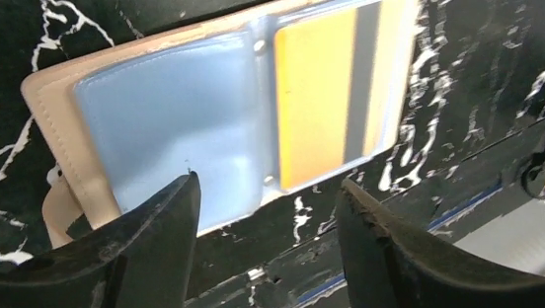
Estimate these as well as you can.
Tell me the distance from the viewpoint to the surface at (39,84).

0.124 m, roughly.

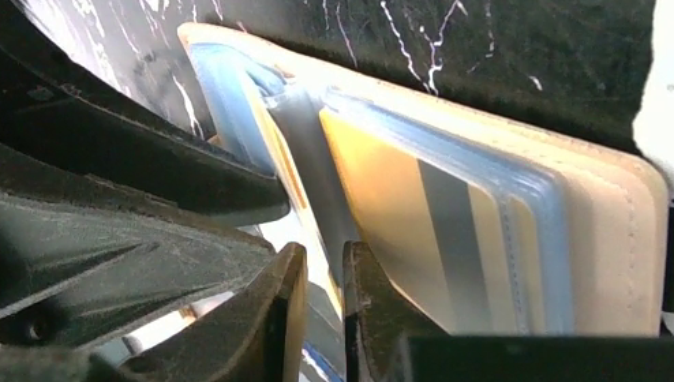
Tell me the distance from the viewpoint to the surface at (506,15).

0.084 m, roughly.

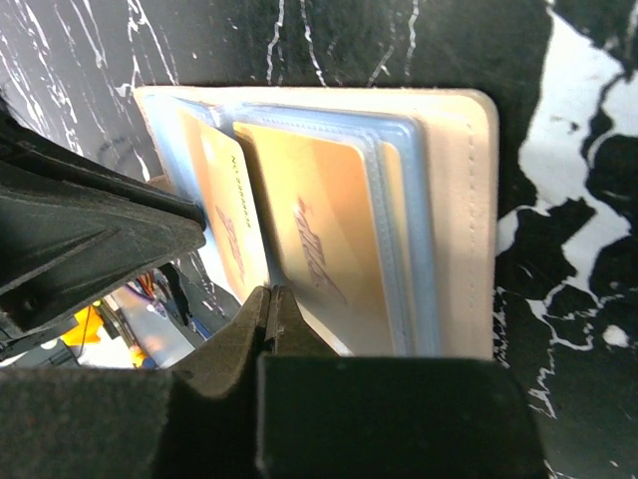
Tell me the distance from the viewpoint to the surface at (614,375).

0.088 m, roughly.

